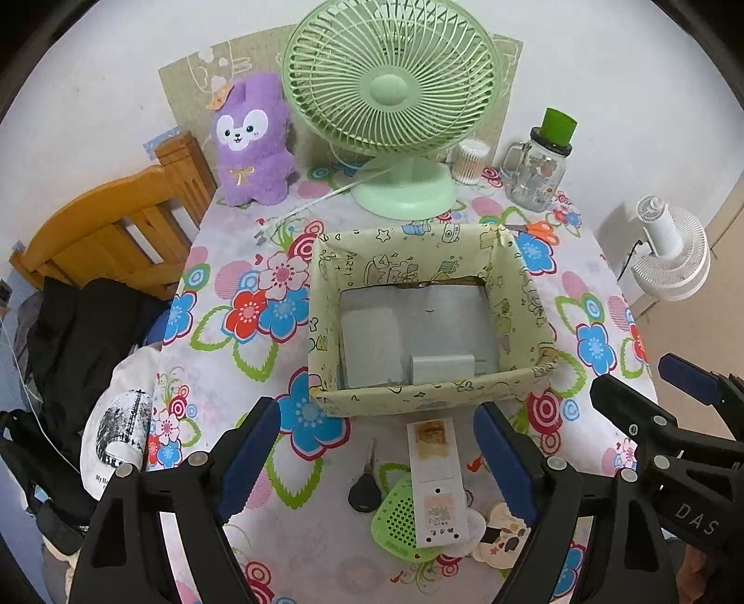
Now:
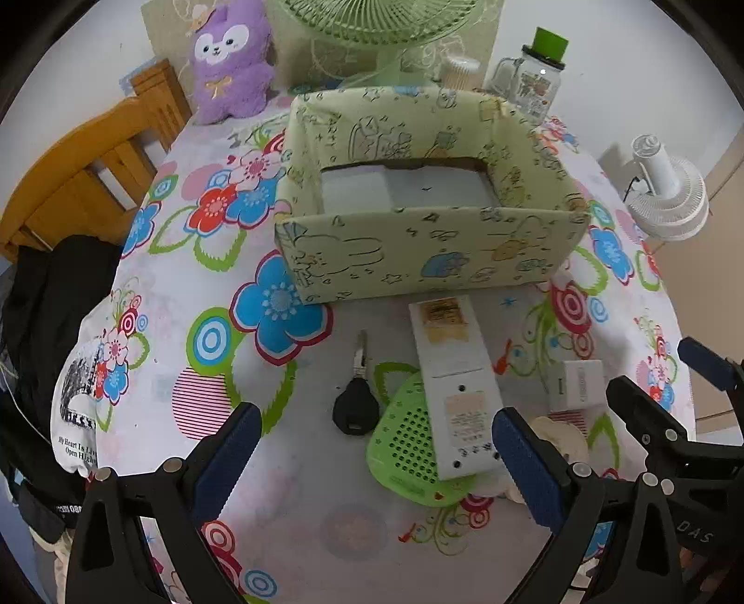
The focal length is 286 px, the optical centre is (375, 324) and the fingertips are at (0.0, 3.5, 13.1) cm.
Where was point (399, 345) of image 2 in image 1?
[399, 451]
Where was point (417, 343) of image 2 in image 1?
[410, 455]
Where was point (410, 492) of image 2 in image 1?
[398, 552]
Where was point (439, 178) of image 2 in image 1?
[442, 296]
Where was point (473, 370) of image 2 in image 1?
[447, 478]
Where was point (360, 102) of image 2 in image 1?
[373, 242]
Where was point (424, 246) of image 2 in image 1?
[416, 403]
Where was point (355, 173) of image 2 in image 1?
[370, 295]
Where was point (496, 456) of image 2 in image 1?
[456, 536]
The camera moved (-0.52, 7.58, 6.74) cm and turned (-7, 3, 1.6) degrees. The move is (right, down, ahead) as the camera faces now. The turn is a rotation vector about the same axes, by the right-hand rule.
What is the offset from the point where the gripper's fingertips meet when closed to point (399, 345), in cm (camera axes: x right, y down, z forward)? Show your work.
Match in image 1: (399, 451)
Lens distortion: too large to triangulate
Depth by eye ≈ 20.7 cm
Right of the camera = (x - centre x) × depth / focal length = (399 - 375) × 20.7 / 286 = 1.7 cm
Down from the camera = (y - centre y) × depth / focal length = (345 - 324) × 20.7 / 286 = 1.5 cm
From the fingertips = (right, down, depth) - fingertips = (1.7, 1.5, 20.7) - (0.0, 3.5, 13.1) = (1.7, -2.0, 7.6) cm
Between the fingers? no
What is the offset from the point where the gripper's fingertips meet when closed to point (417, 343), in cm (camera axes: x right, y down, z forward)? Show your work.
Match in image 1: (410, 455)
Lens distortion: too large to triangulate
Depth by eye ≈ 18.2 cm
Right of the camera = (x - centre x) × depth / focal length = (417 - 375) × 18.2 / 286 = 2.7 cm
Down from the camera = (y - centre y) × depth / focal length = (343 - 324) × 18.2 / 286 = 1.2 cm
From the fingertips = (right, down, depth) - fingertips = (2.7, 1.2, 18.2) - (0.0, 3.5, 13.1) = (2.7, -2.3, 5.1) cm
Between the fingers? no
